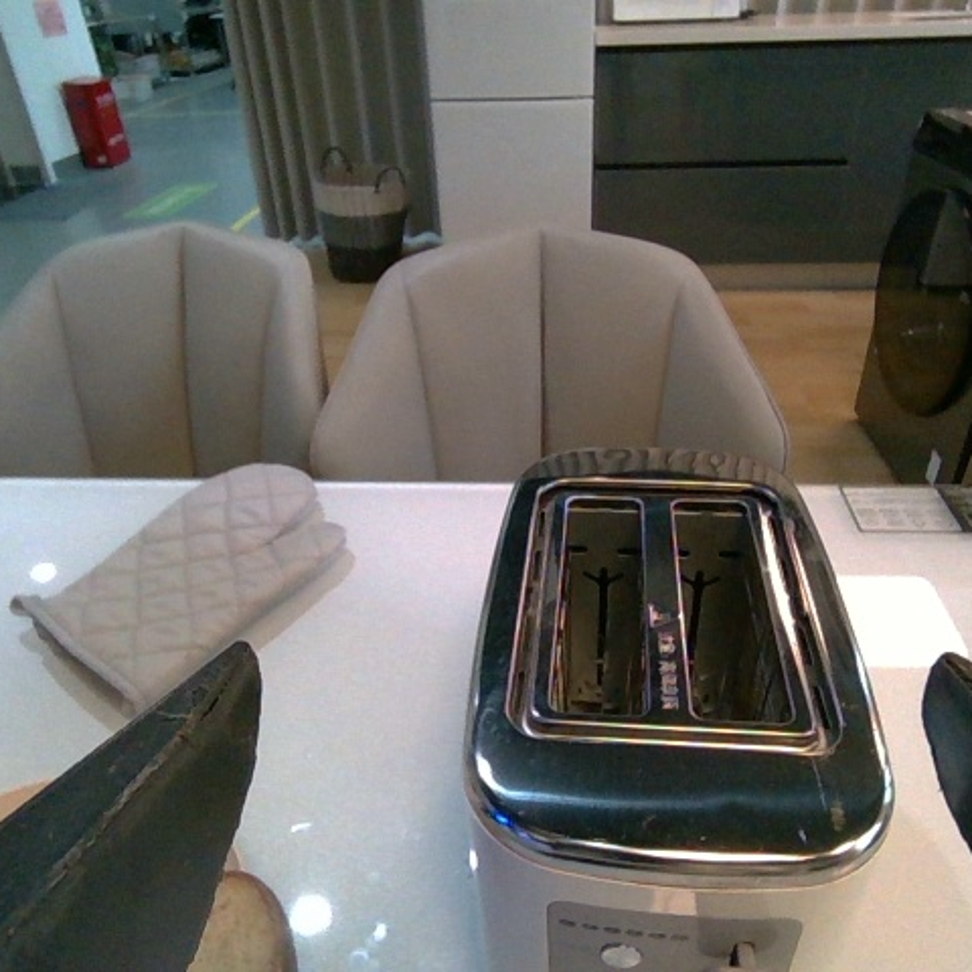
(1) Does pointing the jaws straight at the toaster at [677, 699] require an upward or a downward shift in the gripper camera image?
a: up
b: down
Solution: b
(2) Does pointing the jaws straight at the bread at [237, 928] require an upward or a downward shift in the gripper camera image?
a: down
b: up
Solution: a
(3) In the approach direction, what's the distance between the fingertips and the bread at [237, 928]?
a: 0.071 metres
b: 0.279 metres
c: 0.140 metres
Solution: c
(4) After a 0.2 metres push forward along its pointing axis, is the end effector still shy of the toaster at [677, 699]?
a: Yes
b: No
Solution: b
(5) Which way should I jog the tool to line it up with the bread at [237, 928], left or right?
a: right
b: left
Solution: b
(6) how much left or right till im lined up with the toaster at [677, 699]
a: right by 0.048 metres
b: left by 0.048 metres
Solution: a
